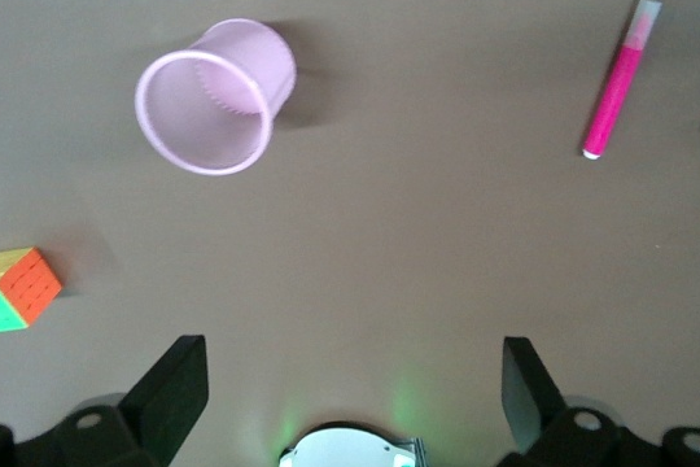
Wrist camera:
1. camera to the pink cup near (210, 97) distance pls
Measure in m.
~0.424m
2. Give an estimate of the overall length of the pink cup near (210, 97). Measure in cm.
~12.4cm
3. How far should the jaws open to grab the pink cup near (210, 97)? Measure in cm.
~8.4cm
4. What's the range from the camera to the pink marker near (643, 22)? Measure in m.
~0.374m
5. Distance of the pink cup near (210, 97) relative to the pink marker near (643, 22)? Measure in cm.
~34.9cm
